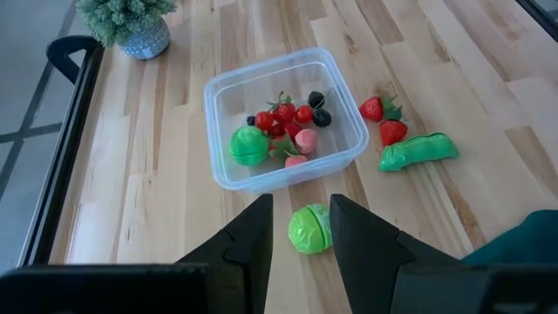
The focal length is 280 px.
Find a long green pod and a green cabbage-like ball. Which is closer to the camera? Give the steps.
Long green pod: pixel (418, 150), depth ≈ 32.4 cm
Green cabbage-like ball: pixel (307, 228), depth ≈ 29.0 cm
Comparison: 29.0 < 32.4
Closer to the camera: green cabbage-like ball
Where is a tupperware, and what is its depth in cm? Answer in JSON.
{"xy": [283, 118], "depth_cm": 37.7}
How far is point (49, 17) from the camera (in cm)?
247.0
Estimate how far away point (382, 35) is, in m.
0.47
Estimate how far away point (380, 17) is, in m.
0.49
